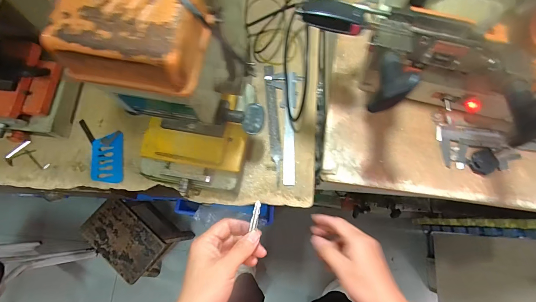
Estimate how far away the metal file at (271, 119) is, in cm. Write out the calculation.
Opposite edges: (269, 65), (277, 172)
Physical span ≈ 21.0 cm
Span in the image = √((277 − 269)² + (172 − 65)²) = 107 px
Focal length ≈ 270 px
Depth = focal length × physical span ÷ span in the image = 270 × 21.0 ÷ 107 = 53.0 cm
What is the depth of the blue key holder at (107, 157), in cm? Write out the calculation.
Opposite edges: (116, 131), (116, 183)
Physical span ≈ 9.9 cm
Span in the image = 183 − 131 = 52 px
Depth = focal length × physical span ÷ span in the image = 270 × 9.9 ÷ 52 = 51.4 cm
